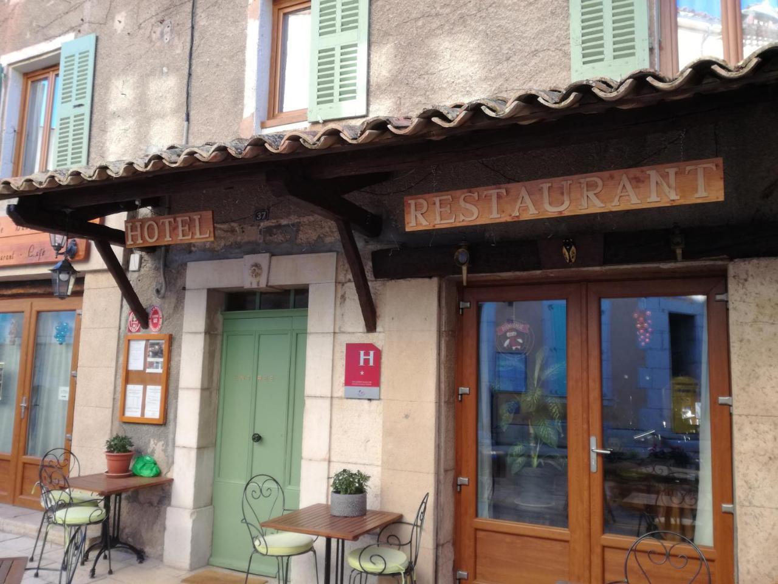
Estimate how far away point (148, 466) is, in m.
5.516
